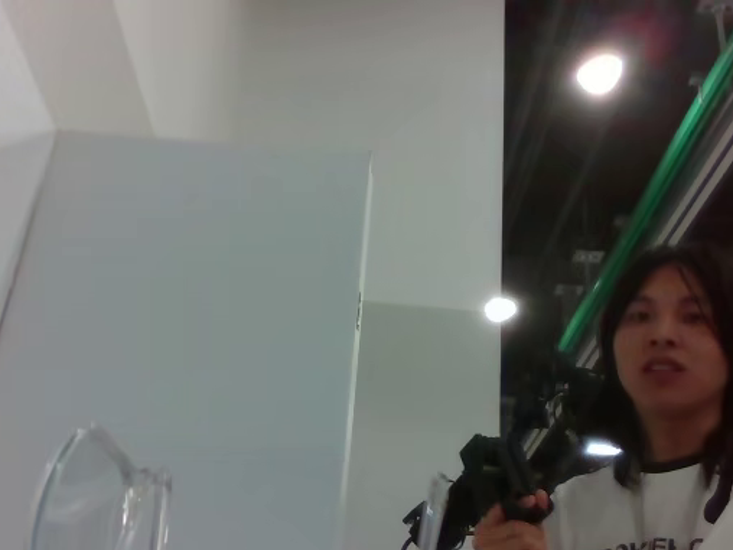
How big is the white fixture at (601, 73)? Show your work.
Physical size ~ 14.3 cm
Edges: (587, 59), (614, 86)
Apparent size = sqrt((614 - 587)**2 + (86 - 59)**2) = 38 px
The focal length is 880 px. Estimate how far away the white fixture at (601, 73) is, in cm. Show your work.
Distance = focal length * physical size / apparent size = 880 * 14.3 / 38 = 331.2 cm
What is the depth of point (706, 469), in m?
1.11
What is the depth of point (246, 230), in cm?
99.5
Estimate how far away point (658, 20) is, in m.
3.29
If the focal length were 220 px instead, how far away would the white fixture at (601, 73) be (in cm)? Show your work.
Distance = focal length * physical size / apparent size = 220 * 14.3 / 38 = 82.8 cm
